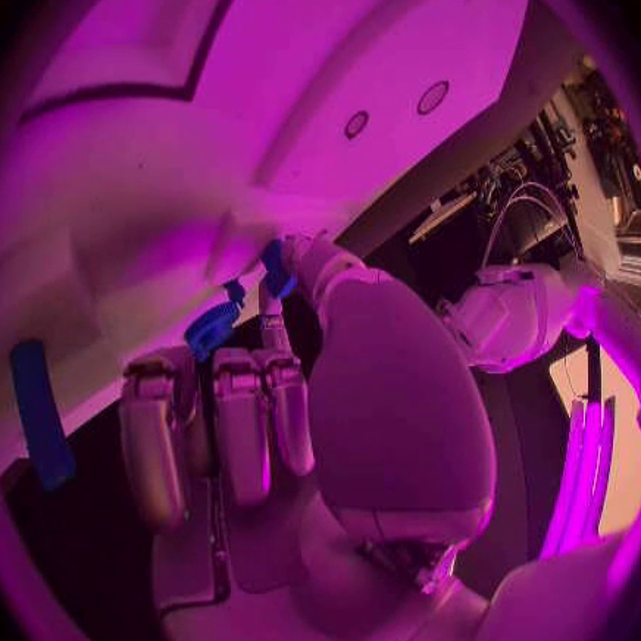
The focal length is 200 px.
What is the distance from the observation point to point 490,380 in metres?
1.922

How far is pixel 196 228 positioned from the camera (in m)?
0.078

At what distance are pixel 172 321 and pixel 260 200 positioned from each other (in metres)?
0.109

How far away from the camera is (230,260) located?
0.111 m

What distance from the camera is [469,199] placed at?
1017mm

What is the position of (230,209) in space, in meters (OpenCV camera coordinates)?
(-0.043, -0.043, 0.083)

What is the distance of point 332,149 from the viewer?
0.080 meters

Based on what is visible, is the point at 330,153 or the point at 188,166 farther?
the point at 330,153

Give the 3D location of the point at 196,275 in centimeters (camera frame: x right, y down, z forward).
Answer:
(-7.8, -2.3, 11.0)

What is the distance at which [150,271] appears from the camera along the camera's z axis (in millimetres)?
74

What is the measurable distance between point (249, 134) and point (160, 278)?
7.5 centimetres

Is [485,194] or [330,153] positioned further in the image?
[485,194]

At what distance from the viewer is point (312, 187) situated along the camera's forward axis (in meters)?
0.102

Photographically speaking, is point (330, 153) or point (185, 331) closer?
point (330, 153)

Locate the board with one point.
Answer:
(149,153)

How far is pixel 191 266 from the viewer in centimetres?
9.8

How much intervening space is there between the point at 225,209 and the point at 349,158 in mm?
67

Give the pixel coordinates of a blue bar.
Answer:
(38, 412)

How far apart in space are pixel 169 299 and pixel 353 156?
0.429ft
